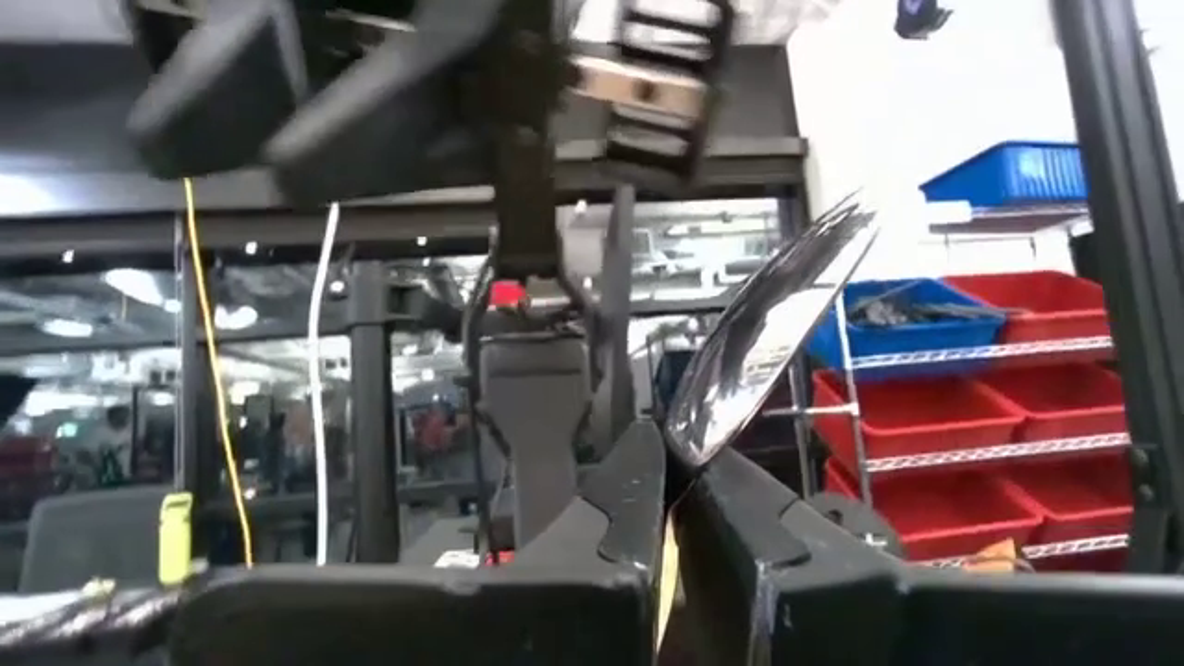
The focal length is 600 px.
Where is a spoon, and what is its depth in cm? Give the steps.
Location: (768, 333)
Endpoints: (732, 302), (798, 348)
Size in the image = √((798 − 732)² + (348 − 302)²) = 80 px
Actual size ≈ 1.2 cm
Depth = focal length × actual size ÷ size in the image = 600 × 1.2 ÷ 80 = 9.0 cm
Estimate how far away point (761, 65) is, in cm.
339.8
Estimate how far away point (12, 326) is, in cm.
280.0
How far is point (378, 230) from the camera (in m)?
2.860
